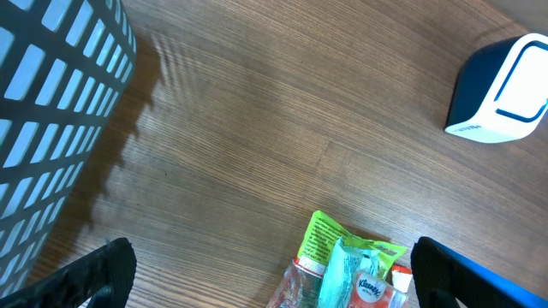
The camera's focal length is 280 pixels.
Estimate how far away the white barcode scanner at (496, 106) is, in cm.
35.4
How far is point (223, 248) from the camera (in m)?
0.335
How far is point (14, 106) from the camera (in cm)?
14.0
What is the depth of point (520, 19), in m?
0.409
